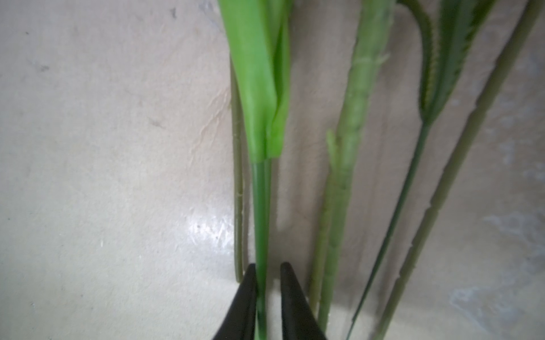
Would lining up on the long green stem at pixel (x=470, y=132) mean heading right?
yes
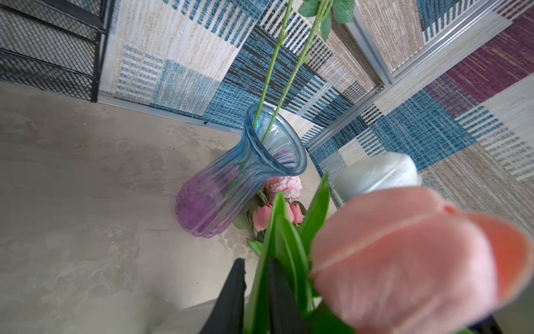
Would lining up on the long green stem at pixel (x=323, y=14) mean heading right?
yes
